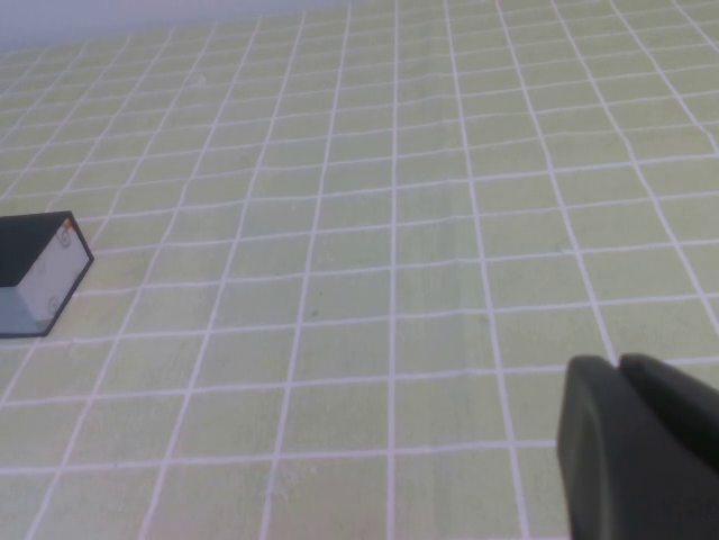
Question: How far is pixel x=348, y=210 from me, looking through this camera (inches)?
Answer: 16.6 in

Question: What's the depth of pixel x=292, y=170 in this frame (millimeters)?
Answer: 470 mm

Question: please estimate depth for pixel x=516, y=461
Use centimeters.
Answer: 26.9 cm

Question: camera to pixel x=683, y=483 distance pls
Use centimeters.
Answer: 7.6 cm

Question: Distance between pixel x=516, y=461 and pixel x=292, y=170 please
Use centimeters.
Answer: 27.2 cm

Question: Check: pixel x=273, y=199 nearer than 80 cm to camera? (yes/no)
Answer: yes

